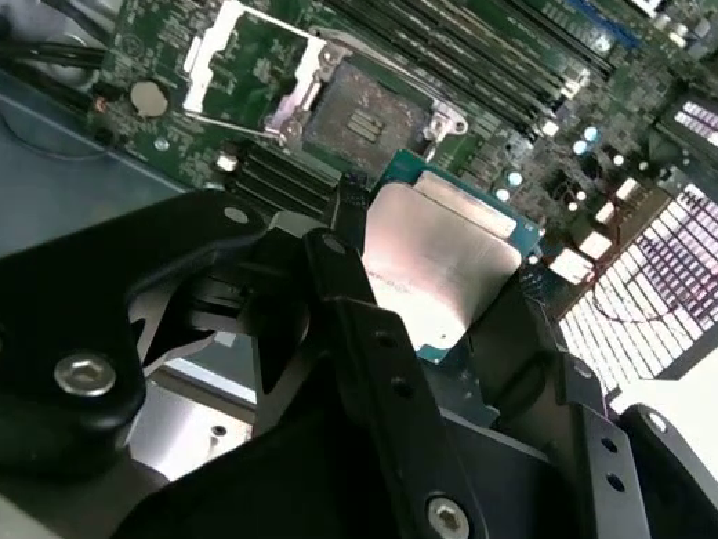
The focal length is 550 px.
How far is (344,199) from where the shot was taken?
0.134m

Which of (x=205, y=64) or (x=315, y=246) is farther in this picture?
(x=205, y=64)

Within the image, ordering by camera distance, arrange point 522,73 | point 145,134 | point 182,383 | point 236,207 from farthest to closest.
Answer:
point 182,383, point 145,134, point 522,73, point 236,207

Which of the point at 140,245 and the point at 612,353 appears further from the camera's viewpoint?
the point at 612,353

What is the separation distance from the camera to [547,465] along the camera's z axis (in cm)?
8.6

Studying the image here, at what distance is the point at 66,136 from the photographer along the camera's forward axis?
328mm

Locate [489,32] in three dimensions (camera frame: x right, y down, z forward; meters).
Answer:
(0.070, -0.127, 0.293)

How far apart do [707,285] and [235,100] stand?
0.264 metres

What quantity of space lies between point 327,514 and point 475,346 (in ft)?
0.300

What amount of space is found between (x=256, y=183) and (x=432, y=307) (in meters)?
0.219

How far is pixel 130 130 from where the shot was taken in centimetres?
33.4

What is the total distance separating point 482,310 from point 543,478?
7.0cm

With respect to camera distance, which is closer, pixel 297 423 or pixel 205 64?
pixel 297 423

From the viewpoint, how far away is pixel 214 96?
0.321 meters

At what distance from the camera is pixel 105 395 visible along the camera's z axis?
64 mm

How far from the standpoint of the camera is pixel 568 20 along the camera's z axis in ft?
0.941

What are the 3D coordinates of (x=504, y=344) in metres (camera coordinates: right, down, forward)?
(0.037, 0.019, 0.136)

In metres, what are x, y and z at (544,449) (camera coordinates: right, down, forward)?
(0.033, 0.032, 0.094)

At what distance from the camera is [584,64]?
0.975ft

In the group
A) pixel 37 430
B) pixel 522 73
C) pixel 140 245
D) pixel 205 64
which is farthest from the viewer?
pixel 522 73

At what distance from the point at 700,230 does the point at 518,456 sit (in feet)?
0.771

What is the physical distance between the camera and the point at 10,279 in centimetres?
7.3

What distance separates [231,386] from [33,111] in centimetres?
23.2
